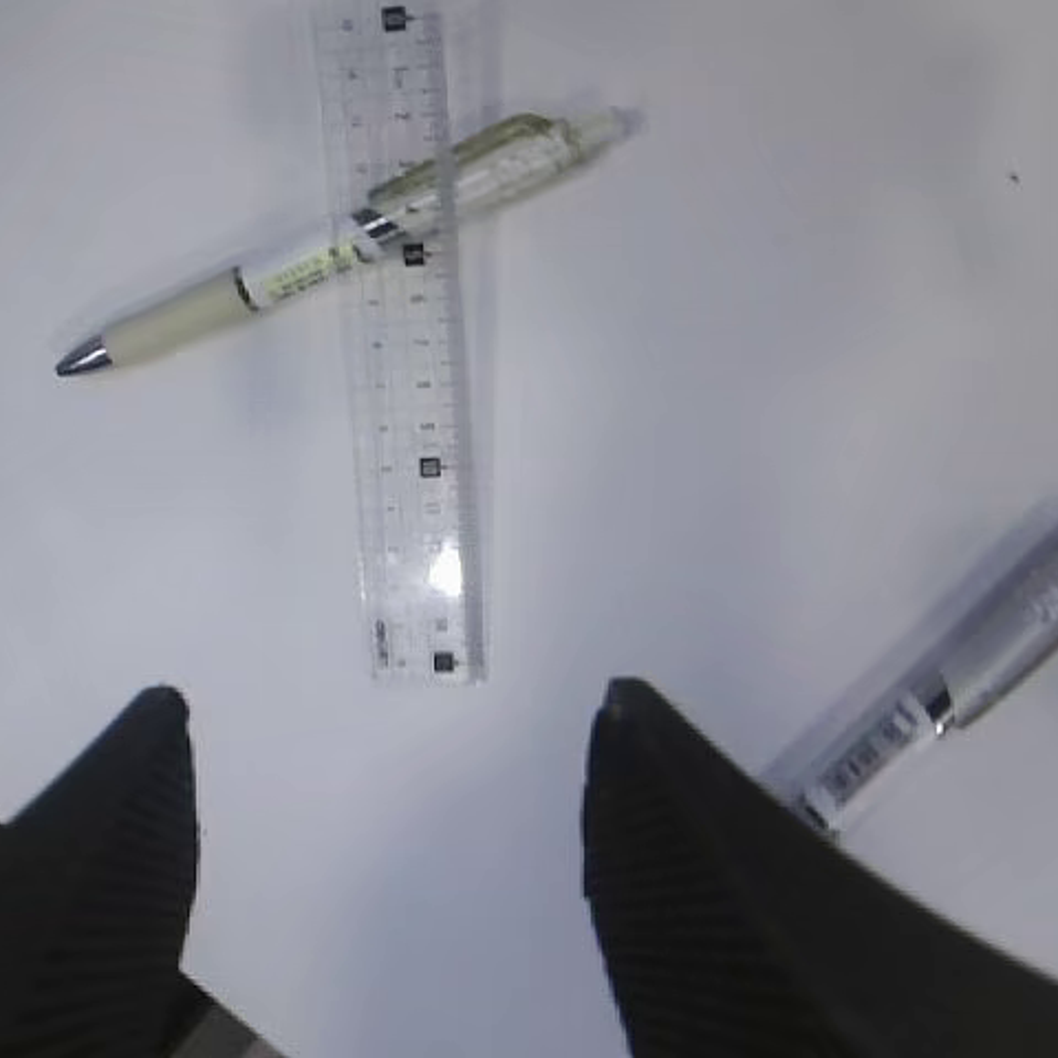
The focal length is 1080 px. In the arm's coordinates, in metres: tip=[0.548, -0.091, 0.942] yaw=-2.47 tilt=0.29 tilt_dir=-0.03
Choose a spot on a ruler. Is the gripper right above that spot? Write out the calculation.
Ruler: pixel (380, 60)
Going straight down, the gripper lands at: (507, 447)
Gap right in the image ≈ -0.032 m
Gap up in the image ≈ 0.089 m
Image right, in the arm's axes = (cos(yaw), sin(yaw)) = (cos(-2.47), sin(-2.47)) = (-0.783, -0.622)
Image up, in the arm's axes = (-sin(yaw), cos(yaw)) = (0.622, -0.783)
Move = gap right × image right + gap up × image up = -0.032 × (-0.783, -0.622) + 0.089 × (0.622, -0.783) = (0.080, -0.050) m
New position = tip + move = (0.548, -0.091) + (0.080, -0.050) = (0.628, -0.141) m
Distance to move = √(0.080² + (-0.050)²) = 0.094 m
Lined up (within 0.02 m)? 0.094 ≥ 0.02, so no
